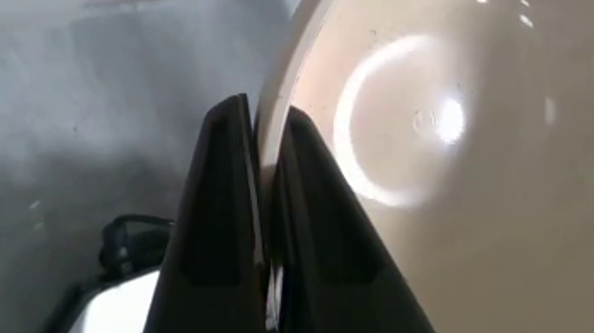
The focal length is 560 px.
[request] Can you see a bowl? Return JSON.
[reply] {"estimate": true}
